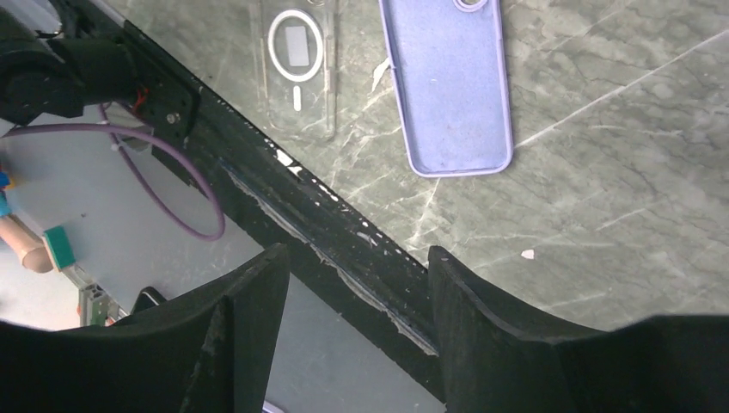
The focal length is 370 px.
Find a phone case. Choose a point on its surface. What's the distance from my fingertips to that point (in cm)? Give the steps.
Where the fingertips would meet: at (356, 251), depth ≈ 14.9 cm
Phone case: at (441, 32), depth ≈ 25.0 cm
Forward = object depth − fingertip depth = 25.0 − 14.9 = 10.1 cm
Right of the fingertips ≈ 5.3 cm
Down from the fingertips ≈ -13.5 cm
Total distance = √(forward² + right² + down²) = √(10.1² + 5.3² + (-13.5)²) = 17.7 cm
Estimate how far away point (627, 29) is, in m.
0.21
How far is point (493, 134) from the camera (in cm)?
26.0
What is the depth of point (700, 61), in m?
0.20
